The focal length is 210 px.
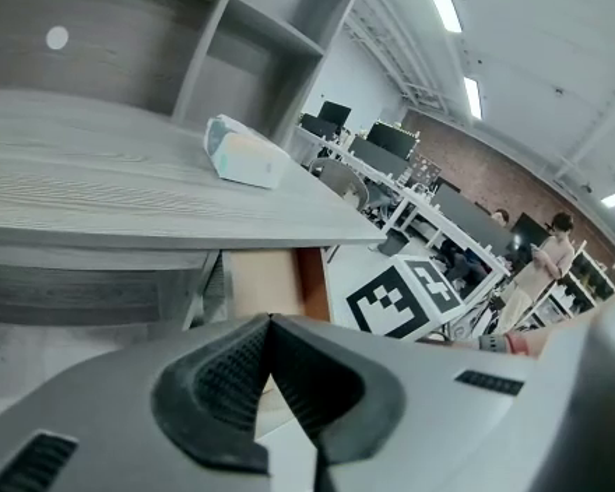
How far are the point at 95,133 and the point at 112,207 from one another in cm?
16.5

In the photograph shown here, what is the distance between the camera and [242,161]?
225 mm

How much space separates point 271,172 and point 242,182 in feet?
0.136

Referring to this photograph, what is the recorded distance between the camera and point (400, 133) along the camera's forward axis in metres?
2.112

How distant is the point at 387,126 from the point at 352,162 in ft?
1.948

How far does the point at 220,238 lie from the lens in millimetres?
150

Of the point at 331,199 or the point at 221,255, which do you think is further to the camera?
the point at 331,199

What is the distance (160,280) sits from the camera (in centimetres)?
41.7

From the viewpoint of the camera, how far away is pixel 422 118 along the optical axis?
4.126 metres

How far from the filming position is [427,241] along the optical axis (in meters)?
4.210

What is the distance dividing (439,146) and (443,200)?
124.11 inches

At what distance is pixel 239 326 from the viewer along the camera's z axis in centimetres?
9.6

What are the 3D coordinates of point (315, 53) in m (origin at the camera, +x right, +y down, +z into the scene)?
(0.039, -0.433, 0.372)

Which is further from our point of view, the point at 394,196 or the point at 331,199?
the point at 394,196

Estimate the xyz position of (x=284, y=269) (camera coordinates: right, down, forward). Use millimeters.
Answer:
(-39, 40, 364)

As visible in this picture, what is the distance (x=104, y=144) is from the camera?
0.146 metres

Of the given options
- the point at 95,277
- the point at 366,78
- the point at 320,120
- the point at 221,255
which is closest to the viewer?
the point at 221,255

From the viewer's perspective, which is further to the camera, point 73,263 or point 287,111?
point 287,111

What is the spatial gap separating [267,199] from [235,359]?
0.655ft

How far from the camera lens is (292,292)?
36.9 cm

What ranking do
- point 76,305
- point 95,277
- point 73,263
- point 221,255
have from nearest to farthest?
1. point 73,263
2. point 221,255
3. point 76,305
4. point 95,277

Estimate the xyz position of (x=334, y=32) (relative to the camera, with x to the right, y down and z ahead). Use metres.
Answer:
(0.090, -0.476, 0.346)

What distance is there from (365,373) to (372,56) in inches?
183.67
